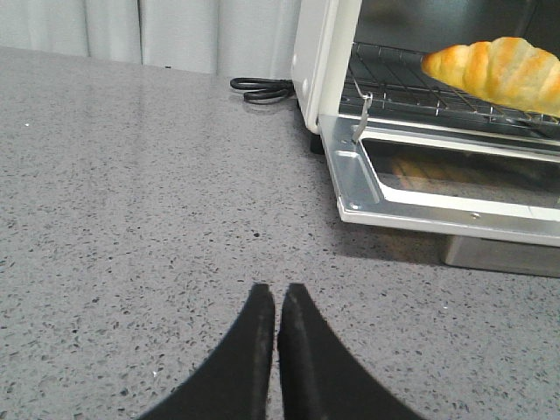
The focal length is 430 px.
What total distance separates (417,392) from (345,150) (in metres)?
0.177

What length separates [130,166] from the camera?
0.333 meters

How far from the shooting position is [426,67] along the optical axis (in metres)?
0.396

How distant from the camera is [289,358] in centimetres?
8.9

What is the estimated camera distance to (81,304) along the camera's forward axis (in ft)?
0.668

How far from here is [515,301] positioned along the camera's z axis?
251mm

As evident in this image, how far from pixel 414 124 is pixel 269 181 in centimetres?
15.0

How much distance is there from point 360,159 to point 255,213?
8.5cm

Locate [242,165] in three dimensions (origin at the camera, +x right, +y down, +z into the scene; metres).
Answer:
(-0.032, -0.023, 0.363)

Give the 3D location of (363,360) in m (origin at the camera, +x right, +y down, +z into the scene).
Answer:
(0.038, 0.076, 0.197)

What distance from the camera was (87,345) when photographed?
18.5 centimetres

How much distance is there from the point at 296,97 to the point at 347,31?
0.234m

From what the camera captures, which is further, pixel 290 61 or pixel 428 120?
pixel 290 61

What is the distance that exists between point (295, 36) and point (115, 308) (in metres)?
0.494

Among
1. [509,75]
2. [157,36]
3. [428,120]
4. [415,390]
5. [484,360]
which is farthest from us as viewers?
[157,36]

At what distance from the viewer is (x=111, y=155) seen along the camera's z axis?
347mm

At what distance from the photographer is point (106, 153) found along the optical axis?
0.349 m

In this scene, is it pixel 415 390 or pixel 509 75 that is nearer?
pixel 415 390

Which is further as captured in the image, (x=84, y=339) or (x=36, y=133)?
(x=36, y=133)

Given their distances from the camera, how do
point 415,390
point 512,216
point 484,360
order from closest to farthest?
point 415,390, point 484,360, point 512,216

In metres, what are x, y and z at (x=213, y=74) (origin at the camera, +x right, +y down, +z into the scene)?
(-0.096, -0.170, 0.623)

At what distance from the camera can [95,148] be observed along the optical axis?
35.4 cm

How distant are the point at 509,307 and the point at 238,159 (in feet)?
0.755
